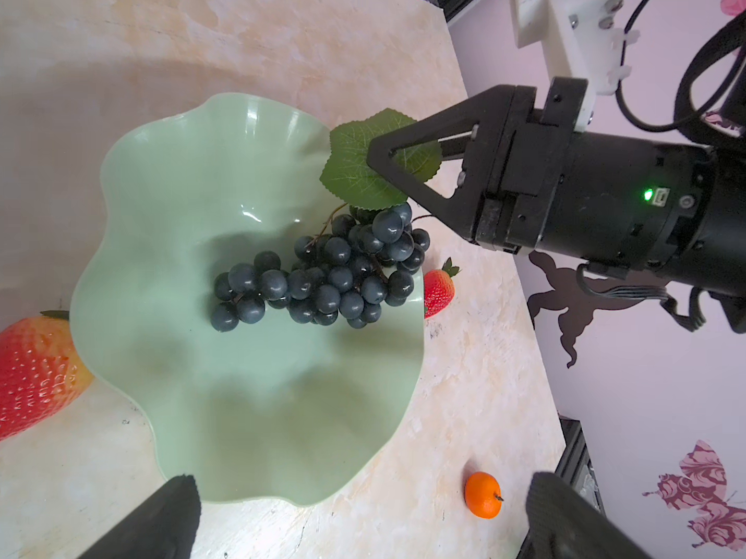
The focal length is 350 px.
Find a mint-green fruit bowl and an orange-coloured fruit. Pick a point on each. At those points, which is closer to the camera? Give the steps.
Mint-green fruit bowl: at (273, 404), depth: about 25.0 cm
Orange-coloured fruit: at (485, 499), depth: about 37.3 cm
Compare the depths: 25.0 < 37.3
Closer: mint-green fruit bowl
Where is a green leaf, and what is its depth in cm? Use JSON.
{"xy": [349, 178], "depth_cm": 21.4}
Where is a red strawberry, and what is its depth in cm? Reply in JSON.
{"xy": [26, 375], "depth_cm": 15.0}
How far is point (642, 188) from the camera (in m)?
0.152
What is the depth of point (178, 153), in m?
0.186
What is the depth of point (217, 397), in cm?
22.5
